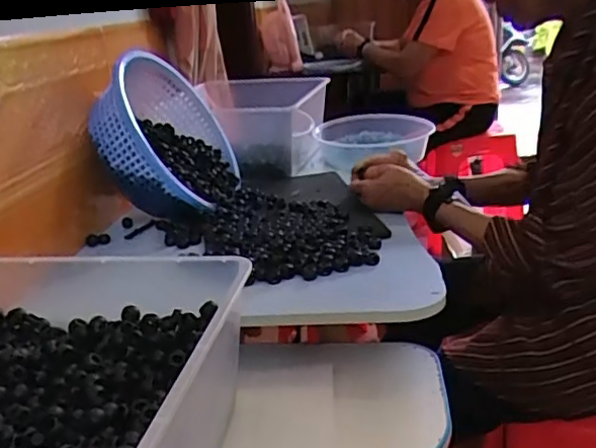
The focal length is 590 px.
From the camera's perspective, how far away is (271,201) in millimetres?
969

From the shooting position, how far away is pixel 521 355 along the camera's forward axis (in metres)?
0.782

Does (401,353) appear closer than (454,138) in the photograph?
Yes

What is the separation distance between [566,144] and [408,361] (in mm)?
310

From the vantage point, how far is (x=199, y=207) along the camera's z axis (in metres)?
0.871

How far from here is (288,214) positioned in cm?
88.8

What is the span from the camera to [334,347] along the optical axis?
662 mm

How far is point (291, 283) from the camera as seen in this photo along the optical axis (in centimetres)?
68.1

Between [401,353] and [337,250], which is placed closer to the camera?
[401,353]

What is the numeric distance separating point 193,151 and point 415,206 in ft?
1.392

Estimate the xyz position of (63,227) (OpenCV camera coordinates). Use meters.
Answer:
(-0.347, 0.005, 0.872)

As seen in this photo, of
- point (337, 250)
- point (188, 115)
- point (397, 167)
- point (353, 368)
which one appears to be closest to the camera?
point (353, 368)

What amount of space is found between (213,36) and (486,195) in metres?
0.731

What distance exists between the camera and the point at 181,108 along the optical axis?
106.0cm

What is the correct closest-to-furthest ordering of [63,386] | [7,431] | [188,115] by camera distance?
[7,431]
[63,386]
[188,115]

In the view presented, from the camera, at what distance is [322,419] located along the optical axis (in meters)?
0.552

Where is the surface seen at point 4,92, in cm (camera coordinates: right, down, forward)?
(-35.6, -15.9, 71.6)

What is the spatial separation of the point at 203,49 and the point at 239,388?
0.954 meters

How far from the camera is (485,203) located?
3.219 ft

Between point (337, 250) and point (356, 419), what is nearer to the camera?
point (356, 419)

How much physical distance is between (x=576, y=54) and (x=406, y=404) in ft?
1.431

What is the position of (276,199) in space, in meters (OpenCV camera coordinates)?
(-0.035, -0.041, 0.973)

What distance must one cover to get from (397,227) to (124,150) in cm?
39.7
